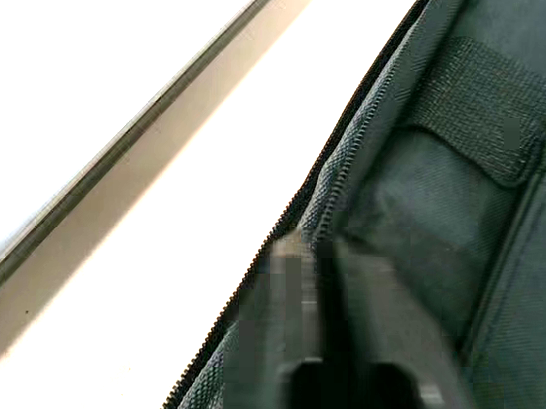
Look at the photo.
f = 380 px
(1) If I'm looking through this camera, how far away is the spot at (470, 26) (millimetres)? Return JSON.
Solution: {"value_mm": 130}
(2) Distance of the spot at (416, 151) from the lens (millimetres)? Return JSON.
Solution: {"value_mm": 113}
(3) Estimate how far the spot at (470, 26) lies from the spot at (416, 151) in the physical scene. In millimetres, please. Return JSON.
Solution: {"value_mm": 56}
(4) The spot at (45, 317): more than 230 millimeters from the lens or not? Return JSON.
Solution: {"value": false}
